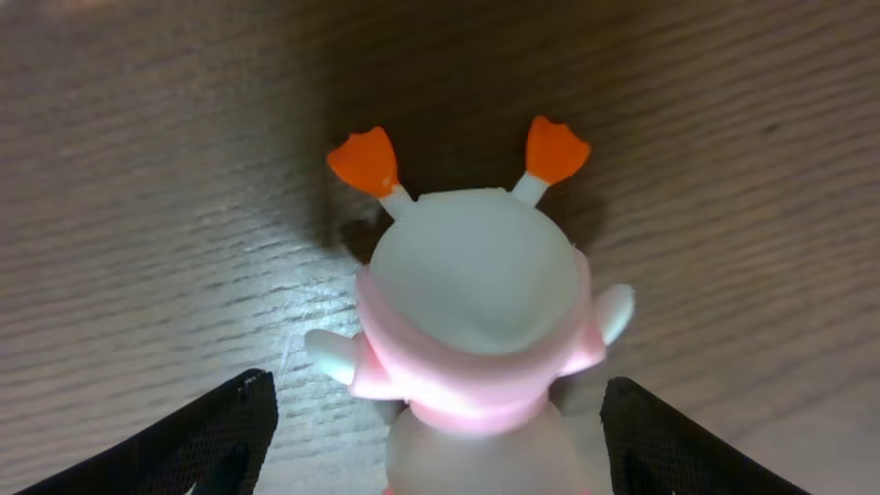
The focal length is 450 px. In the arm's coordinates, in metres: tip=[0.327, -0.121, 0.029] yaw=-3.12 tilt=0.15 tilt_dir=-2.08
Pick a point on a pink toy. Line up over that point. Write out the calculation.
Pink toy: pixel (487, 323)
Spot straight below the gripper: (434, 409)
Error right in the image ≈ 0.010 m
Error up in the image ≈ 0.021 m
Image right, in the arm's axes = (cos(yaw), sin(yaw)) = (cos(-3.12), sin(-3.12)) = (-1.000, -0.022)
Image up, in the arm's axes = (-sin(yaw), cos(yaw)) = (0.022, -1.000)
Move = error right * image right + error up * image up = 0.010 * (-1.000, -0.022) + 0.021 * (0.022, -1.000) = (-0.010, -0.021) m
New position = tip + move = (0.327, -0.121) + (-0.010, -0.021) = (0.317, -0.142) m
Length of the move = sqrt((-0.010)^2 + (-0.021)^2) = 0.023 m
Already lined up (within 0.02 m)? 0.023 >= 0.02, so no
